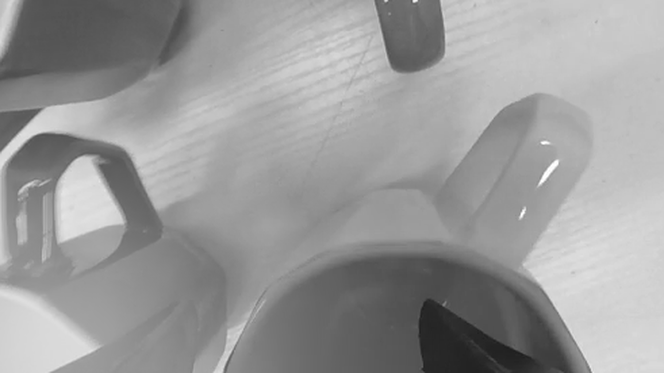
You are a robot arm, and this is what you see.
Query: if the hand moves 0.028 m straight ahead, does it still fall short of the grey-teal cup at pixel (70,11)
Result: yep
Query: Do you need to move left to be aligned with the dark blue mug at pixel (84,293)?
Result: yep
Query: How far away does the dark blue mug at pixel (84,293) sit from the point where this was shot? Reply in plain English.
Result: Maybe 0.143 m.
